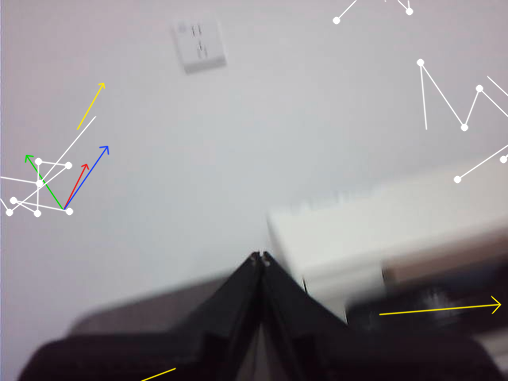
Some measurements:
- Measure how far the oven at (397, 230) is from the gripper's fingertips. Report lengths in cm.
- Around 29.1 centimetres
